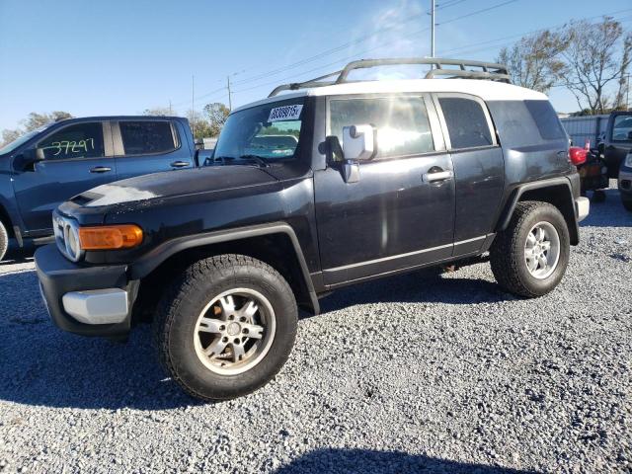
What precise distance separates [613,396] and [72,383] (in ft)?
10.8

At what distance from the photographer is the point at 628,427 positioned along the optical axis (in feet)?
7.41

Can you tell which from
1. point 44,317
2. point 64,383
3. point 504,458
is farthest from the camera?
point 44,317

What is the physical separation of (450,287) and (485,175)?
130 cm

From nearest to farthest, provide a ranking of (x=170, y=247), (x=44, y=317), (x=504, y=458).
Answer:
1. (x=504, y=458)
2. (x=170, y=247)
3. (x=44, y=317)

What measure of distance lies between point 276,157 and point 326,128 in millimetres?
418

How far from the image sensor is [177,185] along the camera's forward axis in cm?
285

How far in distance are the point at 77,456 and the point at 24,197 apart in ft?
16.2

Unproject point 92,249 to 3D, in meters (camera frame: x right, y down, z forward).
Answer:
(-1.26, 0.07, 2.58)

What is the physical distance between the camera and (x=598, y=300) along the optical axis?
397cm

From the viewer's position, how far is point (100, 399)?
2.83m

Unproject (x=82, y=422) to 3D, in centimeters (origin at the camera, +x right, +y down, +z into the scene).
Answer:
(-132, 105, 259)

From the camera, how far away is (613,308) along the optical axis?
377 cm

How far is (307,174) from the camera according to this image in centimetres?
301

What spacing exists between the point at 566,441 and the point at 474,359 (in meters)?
0.88

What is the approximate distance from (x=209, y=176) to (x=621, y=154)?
9.40m

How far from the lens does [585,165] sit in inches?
341

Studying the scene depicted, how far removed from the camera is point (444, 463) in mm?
2100

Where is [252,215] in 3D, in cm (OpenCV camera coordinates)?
(-39, -13, 278)

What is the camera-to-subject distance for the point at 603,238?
6219 millimetres

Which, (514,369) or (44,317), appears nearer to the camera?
(514,369)

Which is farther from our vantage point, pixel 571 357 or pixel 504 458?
pixel 571 357

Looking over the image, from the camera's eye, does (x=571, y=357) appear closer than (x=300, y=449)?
No
